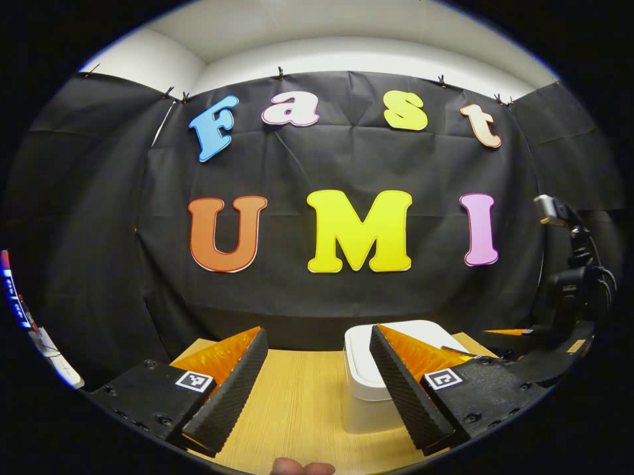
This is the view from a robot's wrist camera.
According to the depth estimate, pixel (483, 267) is 22.4 in from the camera.
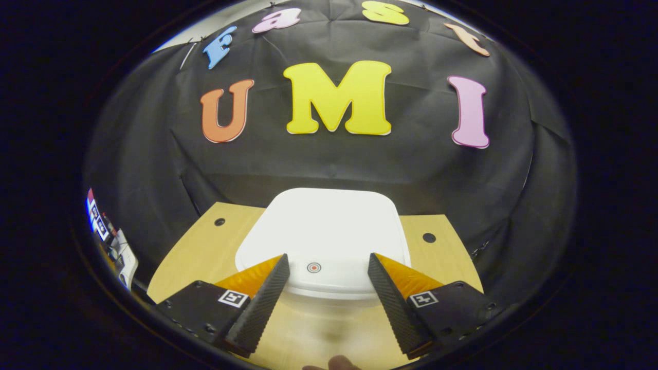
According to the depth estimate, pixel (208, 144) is 22.2 in from the camera.
